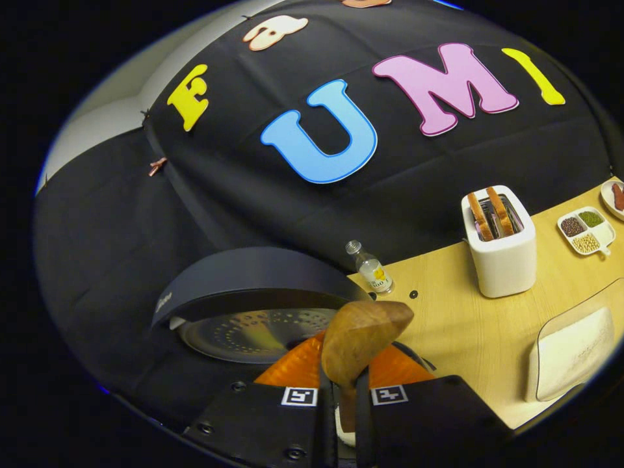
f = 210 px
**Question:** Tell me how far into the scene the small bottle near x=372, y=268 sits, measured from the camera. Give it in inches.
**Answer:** 20.3 inches

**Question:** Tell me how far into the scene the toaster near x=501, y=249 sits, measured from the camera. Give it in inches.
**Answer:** 8.7 inches

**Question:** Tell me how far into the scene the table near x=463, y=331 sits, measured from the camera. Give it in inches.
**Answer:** 11.2 inches

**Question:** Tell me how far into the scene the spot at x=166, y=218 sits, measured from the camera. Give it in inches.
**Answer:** 34.3 inches

